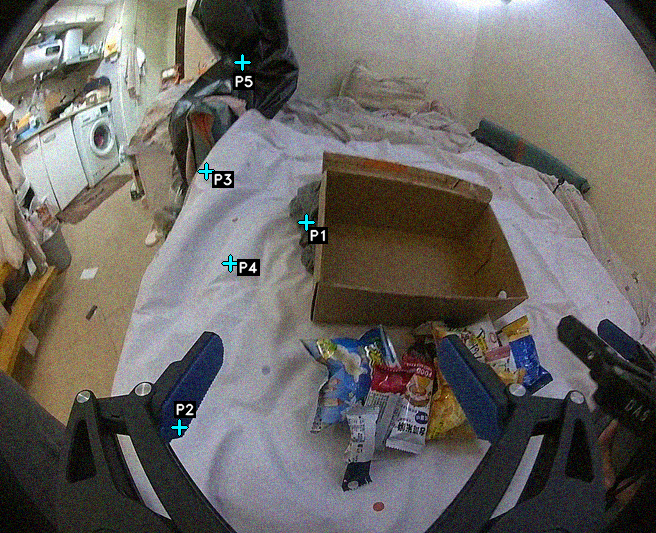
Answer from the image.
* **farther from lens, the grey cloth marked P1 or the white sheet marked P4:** grey cloth
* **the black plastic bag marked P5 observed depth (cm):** 70.1
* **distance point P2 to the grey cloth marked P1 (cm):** 38.7
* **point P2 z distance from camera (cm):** 6.1
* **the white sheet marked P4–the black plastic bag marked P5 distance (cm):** 86.6
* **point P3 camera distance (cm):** 44.2
